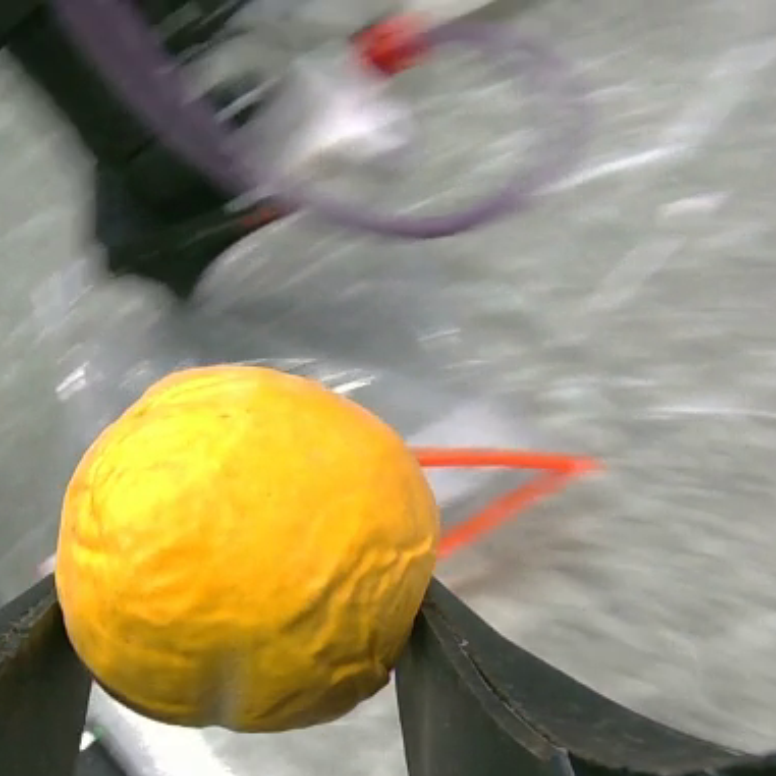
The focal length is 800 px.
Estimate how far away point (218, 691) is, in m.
0.108
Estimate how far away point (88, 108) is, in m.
0.315
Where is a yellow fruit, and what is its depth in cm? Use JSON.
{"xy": [249, 530], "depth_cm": 10.3}
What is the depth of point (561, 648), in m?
0.363
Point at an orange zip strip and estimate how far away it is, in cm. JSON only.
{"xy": [557, 469], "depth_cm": 39.3}
